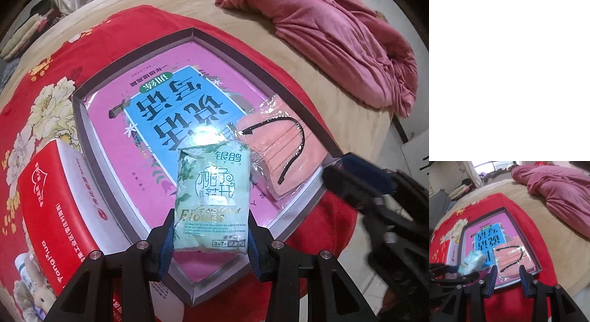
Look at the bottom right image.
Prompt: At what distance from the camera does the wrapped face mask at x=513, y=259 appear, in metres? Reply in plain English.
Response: The distance between the lens and the wrapped face mask at x=513, y=259 is 0.180 metres.

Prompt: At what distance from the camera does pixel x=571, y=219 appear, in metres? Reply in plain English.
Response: The distance between the lens and pixel x=571, y=219 is 0.194 metres.

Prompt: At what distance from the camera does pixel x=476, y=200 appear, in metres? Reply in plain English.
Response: The distance between the lens and pixel x=476, y=200 is 0.676 metres.

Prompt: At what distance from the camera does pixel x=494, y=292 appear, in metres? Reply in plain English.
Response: The distance between the lens and pixel x=494, y=292 is 0.152 metres.

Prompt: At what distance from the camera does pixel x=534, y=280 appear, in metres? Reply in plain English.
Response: The distance between the lens and pixel x=534, y=280 is 0.072 metres.

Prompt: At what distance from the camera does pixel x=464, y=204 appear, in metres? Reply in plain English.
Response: The distance between the lens and pixel x=464, y=204 is 0.770 metres.

